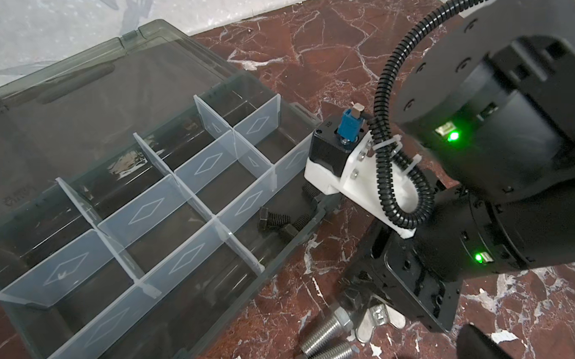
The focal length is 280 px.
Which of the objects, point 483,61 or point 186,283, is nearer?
point 483,61

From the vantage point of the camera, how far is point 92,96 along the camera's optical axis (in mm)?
402

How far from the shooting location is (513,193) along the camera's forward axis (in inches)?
4.38

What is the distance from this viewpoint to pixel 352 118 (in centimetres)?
18.5

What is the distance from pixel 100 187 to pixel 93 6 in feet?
0.85

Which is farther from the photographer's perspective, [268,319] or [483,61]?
[268,319]

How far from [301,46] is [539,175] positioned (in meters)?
0.43

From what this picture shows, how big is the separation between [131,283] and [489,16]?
326 mm

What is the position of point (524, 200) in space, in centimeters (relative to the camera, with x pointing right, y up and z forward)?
(11.6, -1.0, 12.7)

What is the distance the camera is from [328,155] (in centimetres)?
19.7

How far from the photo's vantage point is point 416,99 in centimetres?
12.0

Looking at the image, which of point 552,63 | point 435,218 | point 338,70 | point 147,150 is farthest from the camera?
point 338,70

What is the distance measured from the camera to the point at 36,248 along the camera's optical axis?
0.30m

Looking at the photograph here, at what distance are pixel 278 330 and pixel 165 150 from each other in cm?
22.7

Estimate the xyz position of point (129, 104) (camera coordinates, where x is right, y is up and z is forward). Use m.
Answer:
(-0.204, 0.092, 0.398)

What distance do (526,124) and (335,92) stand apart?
1.128 ft

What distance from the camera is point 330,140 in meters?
0.19

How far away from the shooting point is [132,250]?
30.2 centimetres

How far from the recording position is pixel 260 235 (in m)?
0.31

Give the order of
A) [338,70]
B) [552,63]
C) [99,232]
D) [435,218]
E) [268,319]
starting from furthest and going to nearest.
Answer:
[338,70] > [268,319] > [99,232] > [435,218] > [552,63]

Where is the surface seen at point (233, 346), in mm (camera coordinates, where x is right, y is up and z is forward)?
(-47, -142, 264)

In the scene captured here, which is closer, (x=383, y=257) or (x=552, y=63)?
(x=552, y=63)

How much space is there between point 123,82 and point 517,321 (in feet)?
1.80
